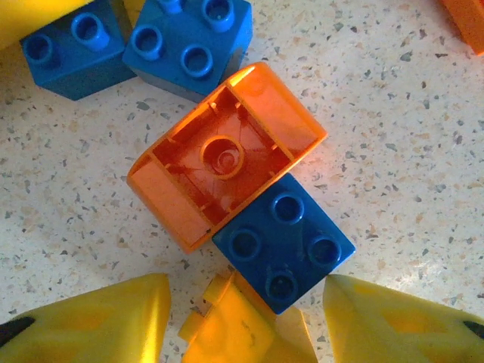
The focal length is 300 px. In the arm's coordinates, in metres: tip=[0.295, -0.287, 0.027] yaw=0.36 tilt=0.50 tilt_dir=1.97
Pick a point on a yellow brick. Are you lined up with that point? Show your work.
Yellow brick: at (242, 333)
Where the gripper would land: (245, 289)
Offset right in the picture ≈ 0.000 m
Offset up in the picture ≈ -0.009 m
Picture right, in the arm's axes = (cos(yaw), sin(yaw)) = (cos(0.36), sin(0.36)) = (0.936, 0.352)
Picture up, in the arm's axes = (-sin(yaw), cos(yaw)) = (-0.352, 0.936)
Move = offset right · picture right + offset up · picture up = 0.000 · (0.936, 0.352) + (-0.009) · (-0.352, 0.936) = (0.003, -0.008) m
Goal = tip + move = (0.295, -0.287) + (0.003, -0.008) = (0.298, -0.295) m
Length of the move = √(0.003² + (-0.008)²) = 0.009 m
Lined up (within 0.02 m)? 0.009 < 0.02, so yes
